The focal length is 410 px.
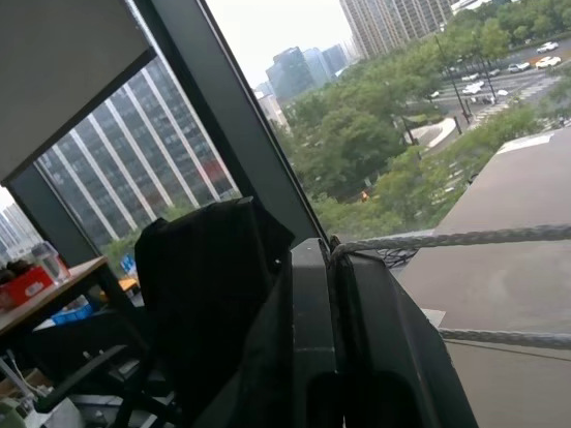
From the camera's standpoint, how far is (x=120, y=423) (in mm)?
1037

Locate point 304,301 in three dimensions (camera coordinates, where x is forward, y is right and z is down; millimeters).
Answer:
(72, 3, 15)

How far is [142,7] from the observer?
1.22m

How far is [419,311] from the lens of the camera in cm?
7.2

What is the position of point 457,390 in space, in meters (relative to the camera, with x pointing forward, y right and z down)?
(0.063, 0.027, 0.027)

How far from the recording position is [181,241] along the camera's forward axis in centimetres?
88.0

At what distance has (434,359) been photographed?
65 millimetres

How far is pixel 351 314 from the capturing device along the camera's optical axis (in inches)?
2.79

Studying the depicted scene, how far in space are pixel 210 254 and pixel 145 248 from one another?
6.43 inches

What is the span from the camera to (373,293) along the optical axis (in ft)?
0.24

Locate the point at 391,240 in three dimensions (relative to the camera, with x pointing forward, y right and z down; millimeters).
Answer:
(99, 26, 6)

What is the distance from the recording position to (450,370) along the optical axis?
2.55 inches

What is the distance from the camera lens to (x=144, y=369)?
1065 mm
